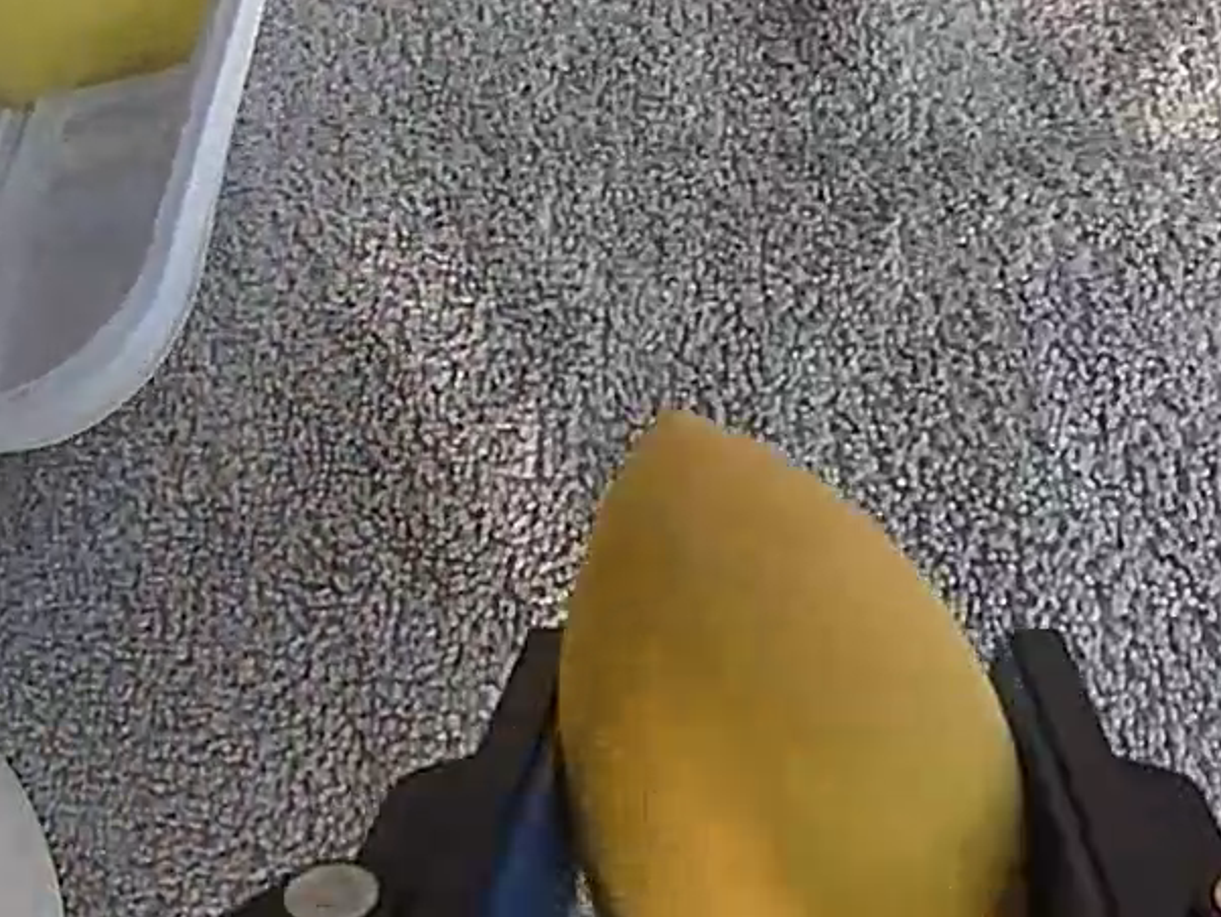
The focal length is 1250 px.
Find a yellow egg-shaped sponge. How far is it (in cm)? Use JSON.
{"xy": [802, 780], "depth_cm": 8.9}
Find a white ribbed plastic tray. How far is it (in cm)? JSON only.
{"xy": [59, 283], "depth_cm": 18.7}
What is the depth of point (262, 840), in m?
0.144
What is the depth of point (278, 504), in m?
0.170
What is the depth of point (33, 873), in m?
0.132
